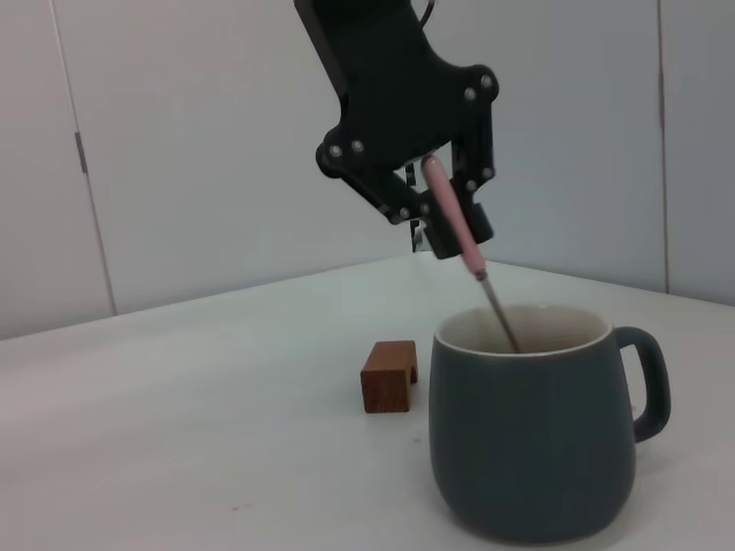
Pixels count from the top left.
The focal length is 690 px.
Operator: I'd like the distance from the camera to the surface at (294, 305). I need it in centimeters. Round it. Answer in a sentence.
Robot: Looking through the camera, the surface at (294, 305) is about 77 cm away.
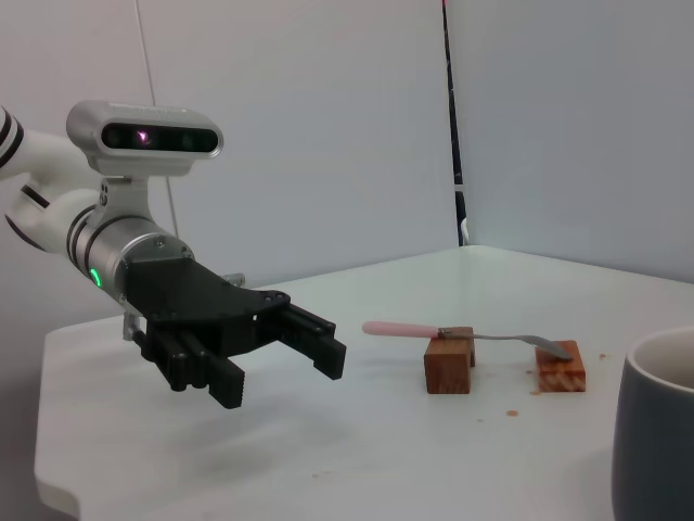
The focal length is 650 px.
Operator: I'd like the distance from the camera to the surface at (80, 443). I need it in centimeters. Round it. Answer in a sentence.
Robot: Looking through the camera, the surface at (80, 443) is about 45 cm away.
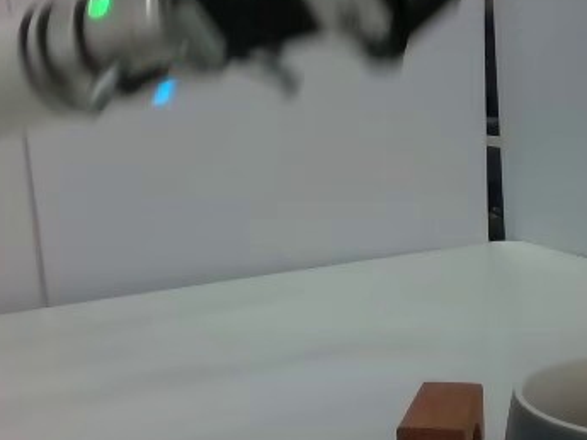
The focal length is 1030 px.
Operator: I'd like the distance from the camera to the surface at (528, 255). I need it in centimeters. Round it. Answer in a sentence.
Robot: Looking through the camera, the surface at (528, 255) is about 90 cm away.
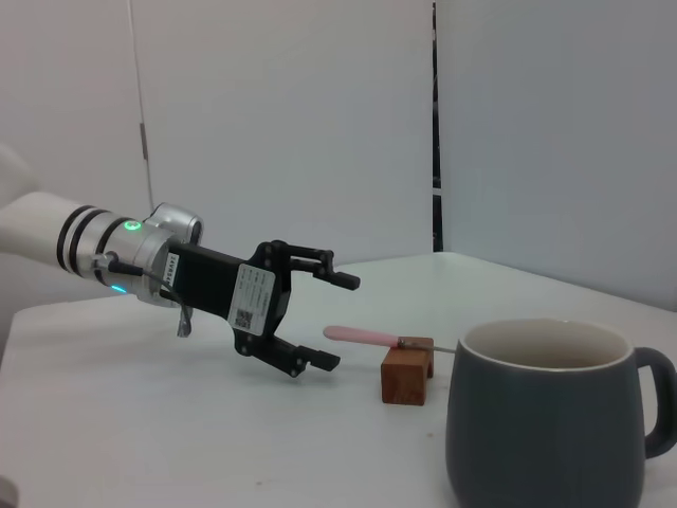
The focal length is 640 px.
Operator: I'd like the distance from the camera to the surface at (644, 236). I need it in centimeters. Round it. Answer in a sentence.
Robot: Looking through the camera, the surface at (644, 236) is about 66 cm away.
